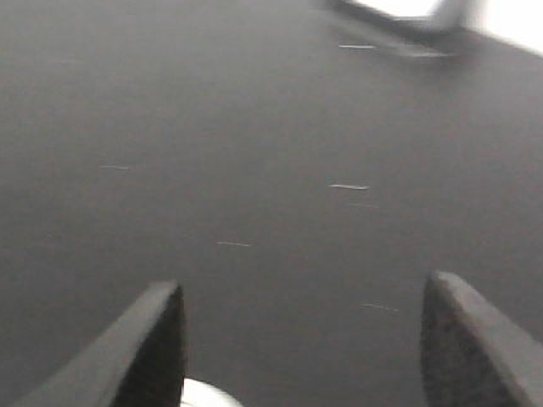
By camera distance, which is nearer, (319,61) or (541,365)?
(541,365)

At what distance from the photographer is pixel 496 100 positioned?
555 mm

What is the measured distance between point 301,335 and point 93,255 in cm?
14.1

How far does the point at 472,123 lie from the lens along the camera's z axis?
52.8 centimetres

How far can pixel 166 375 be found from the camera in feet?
0.352

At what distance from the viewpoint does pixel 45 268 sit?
39.2 cm

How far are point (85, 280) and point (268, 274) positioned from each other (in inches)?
4.31

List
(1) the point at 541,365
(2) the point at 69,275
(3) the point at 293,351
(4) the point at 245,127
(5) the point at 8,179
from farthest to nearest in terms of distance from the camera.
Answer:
(4) the point at 245,127 → (5) the point at 8,179 → (2) the point at 69,275 → (3) the point at 293,351 → (1) the point at 541,365

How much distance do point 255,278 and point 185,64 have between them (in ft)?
0.882

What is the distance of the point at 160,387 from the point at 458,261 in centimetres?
33.4

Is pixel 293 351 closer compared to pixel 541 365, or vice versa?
pixel 541 365

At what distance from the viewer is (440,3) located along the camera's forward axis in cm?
60.6

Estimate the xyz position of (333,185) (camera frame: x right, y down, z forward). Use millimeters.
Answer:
(46, -13, 458)

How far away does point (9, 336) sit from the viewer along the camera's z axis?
35.5 centimetres

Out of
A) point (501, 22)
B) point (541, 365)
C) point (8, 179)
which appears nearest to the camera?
point (541, 365)

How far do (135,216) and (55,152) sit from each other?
0.097 meters

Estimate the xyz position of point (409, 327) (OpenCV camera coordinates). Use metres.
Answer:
(0.080, 0.072, 0.367)

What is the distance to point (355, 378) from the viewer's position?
0.342 meters

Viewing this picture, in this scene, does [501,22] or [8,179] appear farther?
[501,22]

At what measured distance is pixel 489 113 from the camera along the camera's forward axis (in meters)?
0.540

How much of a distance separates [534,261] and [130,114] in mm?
328

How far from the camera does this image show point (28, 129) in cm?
49.7

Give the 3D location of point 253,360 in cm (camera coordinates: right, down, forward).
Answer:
(-1.0, 8.5, 34.7)
